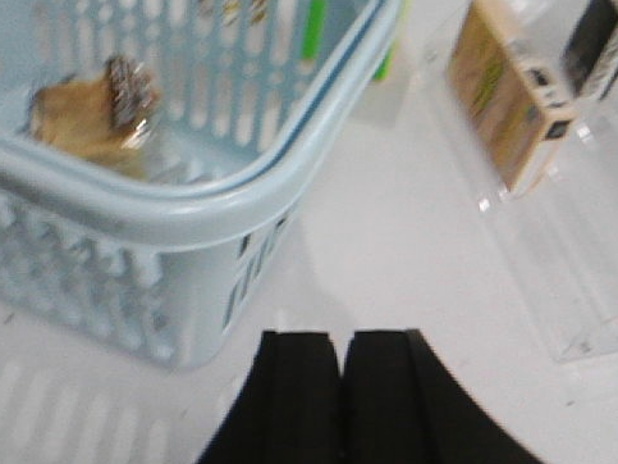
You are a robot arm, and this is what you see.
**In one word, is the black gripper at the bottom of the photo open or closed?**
Closed

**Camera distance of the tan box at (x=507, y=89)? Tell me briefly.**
It's 48.8 cm away.

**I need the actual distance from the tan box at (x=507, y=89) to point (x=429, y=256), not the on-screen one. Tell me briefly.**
~14.8 cm

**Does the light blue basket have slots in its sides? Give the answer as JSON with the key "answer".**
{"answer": "yes"}

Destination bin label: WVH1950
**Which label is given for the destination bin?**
WVH1950

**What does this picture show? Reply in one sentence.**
A black gripper hangs over a white surface that holds a light blue slotted plastic basket with a brown packaged item inside and a clear container with a tan box.

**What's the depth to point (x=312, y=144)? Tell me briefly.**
The depth is 26.1 cm.

